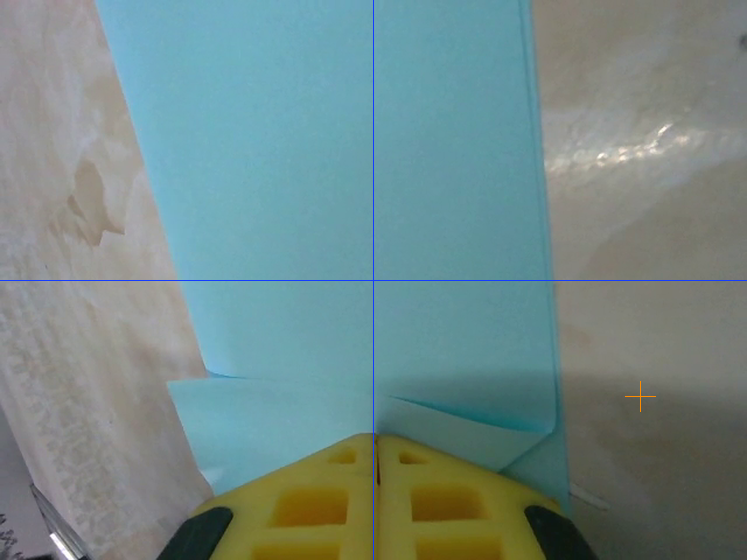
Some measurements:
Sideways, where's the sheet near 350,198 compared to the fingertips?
0.4 cm to the left
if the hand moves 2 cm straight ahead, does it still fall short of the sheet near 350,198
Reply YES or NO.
NO
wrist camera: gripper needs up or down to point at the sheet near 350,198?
up
